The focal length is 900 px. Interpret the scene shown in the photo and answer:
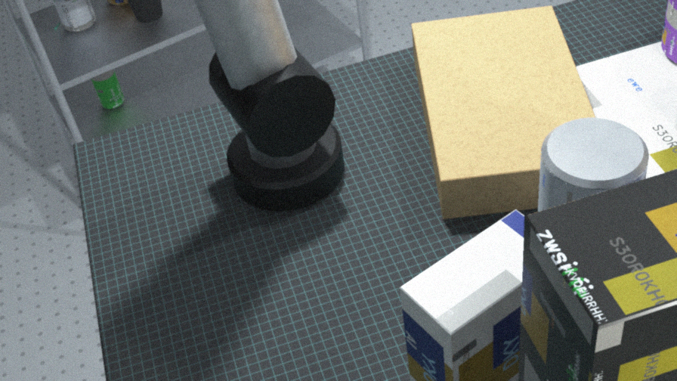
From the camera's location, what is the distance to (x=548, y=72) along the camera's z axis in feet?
2.633

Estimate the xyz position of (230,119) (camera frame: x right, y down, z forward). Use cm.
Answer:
(-10.6, -6.9, 88.2)

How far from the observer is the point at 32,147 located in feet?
7.611

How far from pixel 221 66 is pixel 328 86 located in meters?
0.093

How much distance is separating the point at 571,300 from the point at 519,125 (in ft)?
1.430

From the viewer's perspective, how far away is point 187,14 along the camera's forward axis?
1867 mm

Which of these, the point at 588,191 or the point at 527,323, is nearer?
the point at 527,323

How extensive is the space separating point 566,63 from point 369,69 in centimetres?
20.4

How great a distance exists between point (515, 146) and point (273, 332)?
0.248 meters

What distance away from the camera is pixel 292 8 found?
2.224 meters

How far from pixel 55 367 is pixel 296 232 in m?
1.217

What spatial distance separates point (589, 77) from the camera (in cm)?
86.2

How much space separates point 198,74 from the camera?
2.076m

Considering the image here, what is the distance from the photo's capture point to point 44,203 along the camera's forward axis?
2162 millimetres

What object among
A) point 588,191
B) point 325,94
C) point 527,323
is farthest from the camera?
point 325,94

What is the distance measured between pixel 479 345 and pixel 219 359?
255mm

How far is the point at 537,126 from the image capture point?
753 millimetres

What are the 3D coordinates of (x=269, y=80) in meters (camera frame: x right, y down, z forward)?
(-0.054, -0.085, 0.698)

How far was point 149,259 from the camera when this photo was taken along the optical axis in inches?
29.98

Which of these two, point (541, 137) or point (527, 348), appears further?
point (541, 137)

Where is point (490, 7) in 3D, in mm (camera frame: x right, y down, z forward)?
(427, -514, 2521)

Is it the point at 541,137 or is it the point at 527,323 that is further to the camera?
the point at 541,137

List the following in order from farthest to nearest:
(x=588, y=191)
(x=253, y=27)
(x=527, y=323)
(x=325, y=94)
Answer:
1. (x=325, y=94)
2. (x=253, y=27)
3. (x=588, y=191)
4. (x=527, y=323)
